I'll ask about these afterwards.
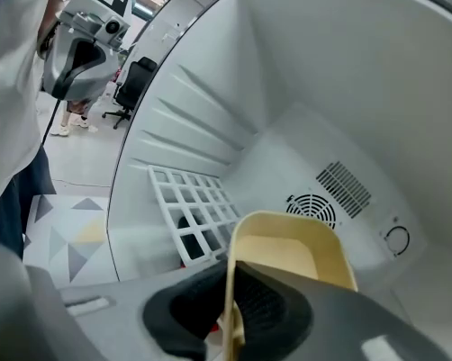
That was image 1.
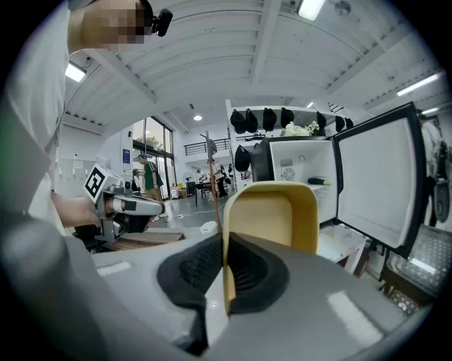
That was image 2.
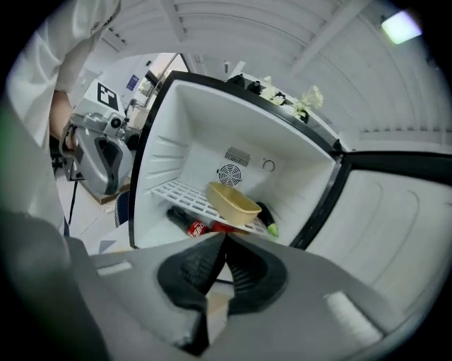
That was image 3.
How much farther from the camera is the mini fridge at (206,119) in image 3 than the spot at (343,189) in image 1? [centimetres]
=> 13
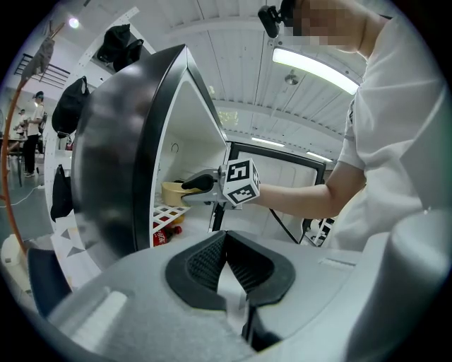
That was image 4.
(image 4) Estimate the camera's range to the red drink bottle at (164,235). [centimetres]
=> 29
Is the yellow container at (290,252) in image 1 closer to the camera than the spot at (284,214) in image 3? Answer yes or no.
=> yes
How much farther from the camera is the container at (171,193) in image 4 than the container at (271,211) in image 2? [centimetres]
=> 12
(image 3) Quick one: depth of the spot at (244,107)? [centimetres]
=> 17
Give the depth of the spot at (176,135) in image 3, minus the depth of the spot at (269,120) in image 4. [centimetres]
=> -255
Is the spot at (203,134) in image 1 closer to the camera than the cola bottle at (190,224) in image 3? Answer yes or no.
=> yes
